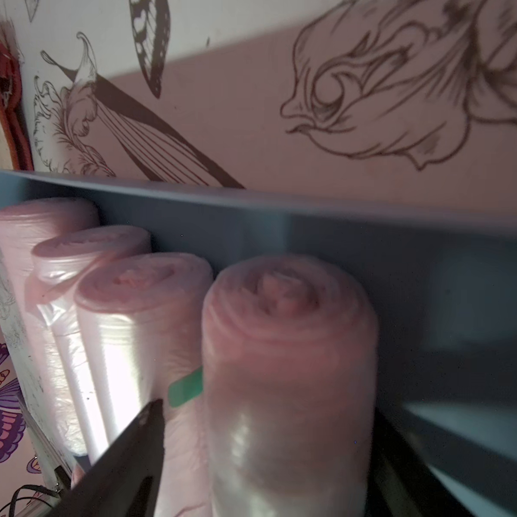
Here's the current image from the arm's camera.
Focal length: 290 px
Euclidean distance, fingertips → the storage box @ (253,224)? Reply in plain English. About 60 mm straight-line.
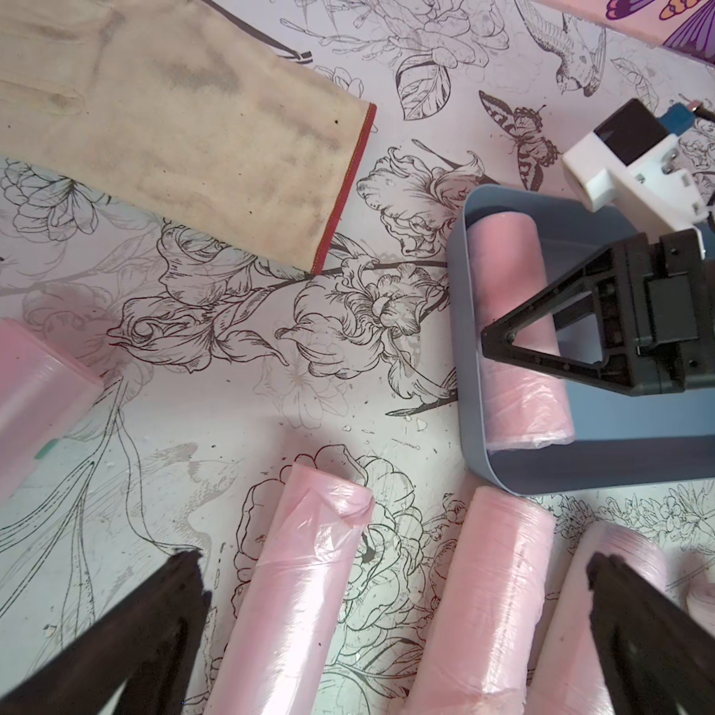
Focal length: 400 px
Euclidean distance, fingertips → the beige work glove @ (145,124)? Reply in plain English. About 257 mm straight-line.
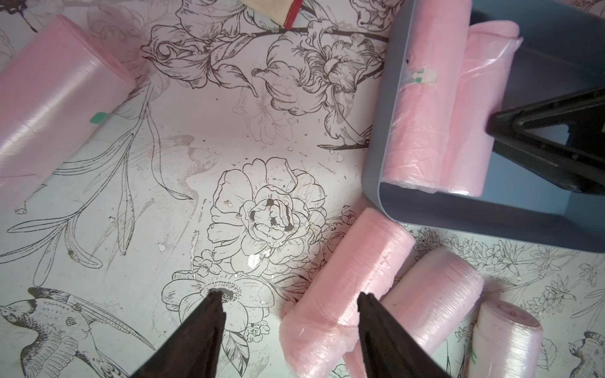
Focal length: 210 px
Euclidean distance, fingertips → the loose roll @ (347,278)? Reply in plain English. About 87 mm straight-line.
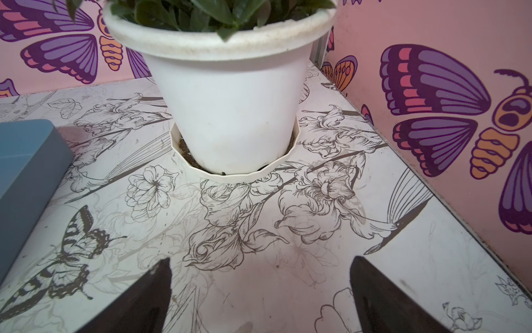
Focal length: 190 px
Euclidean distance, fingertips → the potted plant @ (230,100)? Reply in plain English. About 100 mm straight-line.
